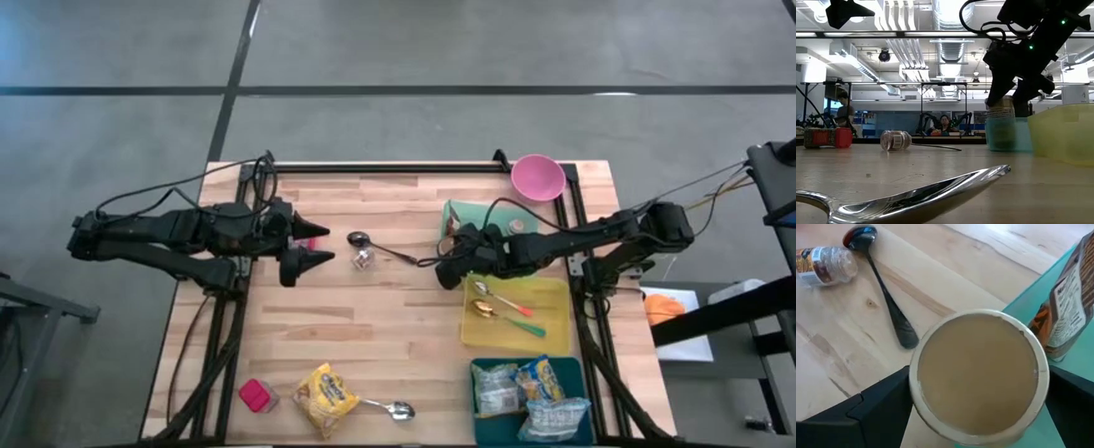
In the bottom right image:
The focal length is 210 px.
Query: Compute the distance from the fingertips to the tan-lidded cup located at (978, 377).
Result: approximately 1.9 centimetres
